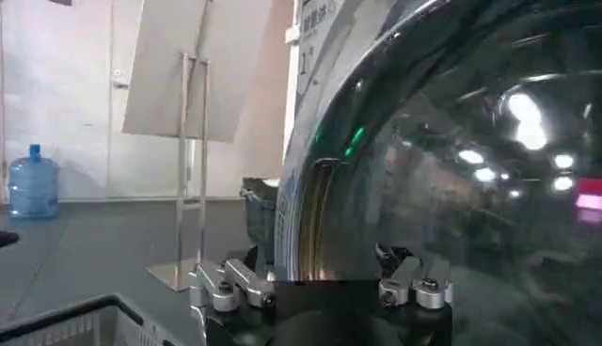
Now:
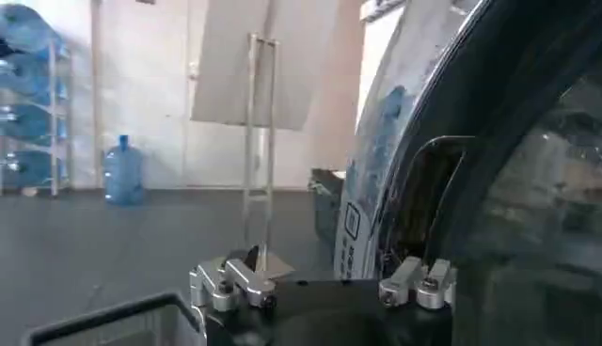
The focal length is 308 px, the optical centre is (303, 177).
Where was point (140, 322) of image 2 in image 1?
[79, 324]
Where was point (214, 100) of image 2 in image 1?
[147, 113]
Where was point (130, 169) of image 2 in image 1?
[43, 182]
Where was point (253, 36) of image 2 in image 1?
[185, 54]
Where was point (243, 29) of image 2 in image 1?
[175, 48]
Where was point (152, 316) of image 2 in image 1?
[92, 317]
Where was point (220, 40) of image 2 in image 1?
[153, 58]
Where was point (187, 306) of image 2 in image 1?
[127, 303]
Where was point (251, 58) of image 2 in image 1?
[184, 75]
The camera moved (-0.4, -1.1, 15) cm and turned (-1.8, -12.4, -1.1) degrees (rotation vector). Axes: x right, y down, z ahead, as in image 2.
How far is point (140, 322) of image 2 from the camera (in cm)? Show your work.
In image 1: (79, 324)
Lens distortion: small
Corrected for the turn = (79, 324) rotated by (1.8, 12.4, 1.1) degrees = (168, 293)
Parallax in y = 293 - 322 = -29 px
Pixels from centre = 293 - 177 = 116 px
Depth = (focal length * move down - pixels from centre * move ahead) / parallax = (308 * (-1.1) - 116 * 15) / (-29) = (-338.8 - 1740) / (-29) = -2078.8 / (-29) = 71.7 cm
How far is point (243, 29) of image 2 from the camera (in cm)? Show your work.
In image 1: (175, 48)
Lens distortion: small
Corrected for the turn = (175, 48) rotated by (1.8, 12.4, 1.1) degrees = (249, 43)
Parallax in y = 43 - 29 = 14 px
Pixels from centre = 43 - 177 = -134 px
Depth = (focal length * move down - pixels from centre * move ahead) / parallax = (308 * (-1.1) - (-134) * 15) / 14 = (-338.8 - (-2010)) / 14 = 1671.2 / 14 = 119.4 cm
